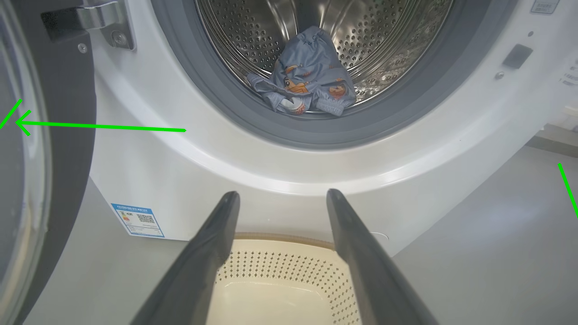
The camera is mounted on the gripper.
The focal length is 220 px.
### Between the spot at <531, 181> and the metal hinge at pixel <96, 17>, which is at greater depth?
spot at <531, 181>

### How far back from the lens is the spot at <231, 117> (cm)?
26.4

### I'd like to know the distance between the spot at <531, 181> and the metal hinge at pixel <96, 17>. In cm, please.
142.1

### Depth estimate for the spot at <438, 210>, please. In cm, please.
37.8

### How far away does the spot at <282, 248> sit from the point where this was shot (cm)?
38.1

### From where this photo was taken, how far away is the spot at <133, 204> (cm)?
34.8

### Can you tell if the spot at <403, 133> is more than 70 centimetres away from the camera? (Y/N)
N

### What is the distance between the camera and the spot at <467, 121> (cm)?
26.9

